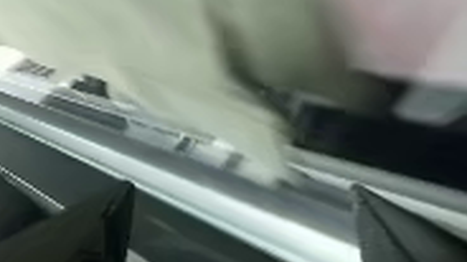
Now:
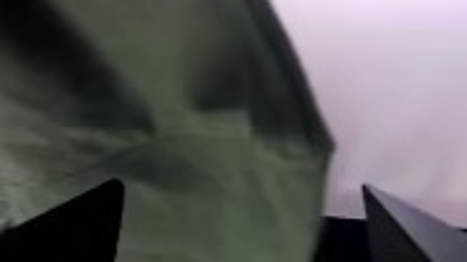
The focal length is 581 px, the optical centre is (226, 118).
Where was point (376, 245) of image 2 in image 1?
on the gripper
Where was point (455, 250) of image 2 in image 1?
on the gripper
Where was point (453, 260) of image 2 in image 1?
on the gripper
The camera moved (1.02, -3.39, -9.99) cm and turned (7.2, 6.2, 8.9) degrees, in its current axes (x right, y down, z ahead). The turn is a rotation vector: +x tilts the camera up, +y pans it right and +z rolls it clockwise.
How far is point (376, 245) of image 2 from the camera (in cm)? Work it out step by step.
Match in image 1: it moves with the camera, so can't triangulate
Depth by eye ≈ 15.5 cm
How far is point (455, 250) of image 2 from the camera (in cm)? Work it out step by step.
Match in image 1: it moves with the camera, so can't triangulate
Depth by eye ≈ 12.0 cm
